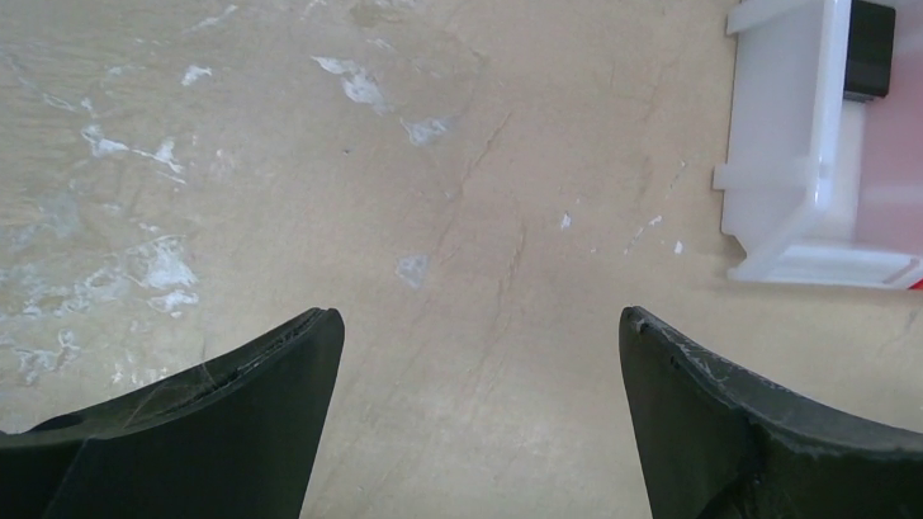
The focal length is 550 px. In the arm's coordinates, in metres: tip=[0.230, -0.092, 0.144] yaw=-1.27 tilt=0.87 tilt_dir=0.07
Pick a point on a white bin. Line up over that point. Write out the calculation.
White bin: at (866, 184)
Spot straight below the gripper: (419, 278)
Gap right in the image ≈ 0.276 m
Gap up in the image ≈ 0.055 m
Image right, in the arm's axes = (cos(yaw), sin(yaw)) = (cos(-1.27), sin(-1.27)) = (0.296, -0.955)
Image up, in the arm's axes = (-sin(yaw), cos(yaw)) = (0.955, 0.296)
Move = gap right × image right + gap up × image up = 0.276 × (0.296, -0.955) + 0.055 × (0.955, 0.296) = (0.134, -0.247) m
New position = tip + move = (0.230, -0.092) + (0.134, -0.247) = (0.364, -0.339) m
Length of the move = √(0.134² + (-0.247)²) = 0.281 m
Already lined up (within 0.02 m)? 0.281 ≥ 0.02, so no
